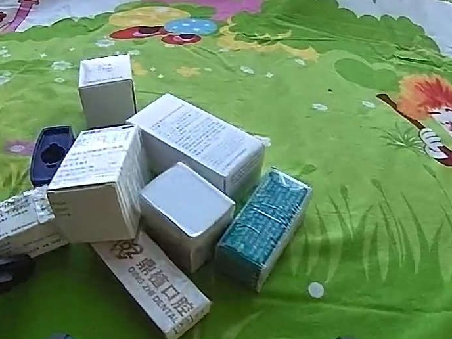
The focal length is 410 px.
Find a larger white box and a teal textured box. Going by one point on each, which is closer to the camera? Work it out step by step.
Larger white box: at (205, 144), depth ≈ 24.3 cm
Teal textured box: at (264, 229), depth ≈ 22.1 cm
Compare the depths: 22.1 < 24.3
Closer: teal textured box
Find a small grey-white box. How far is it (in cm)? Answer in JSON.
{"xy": [188, 213], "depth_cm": 21.1}
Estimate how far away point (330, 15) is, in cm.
41.0
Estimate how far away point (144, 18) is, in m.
0.41
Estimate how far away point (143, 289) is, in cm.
21.3
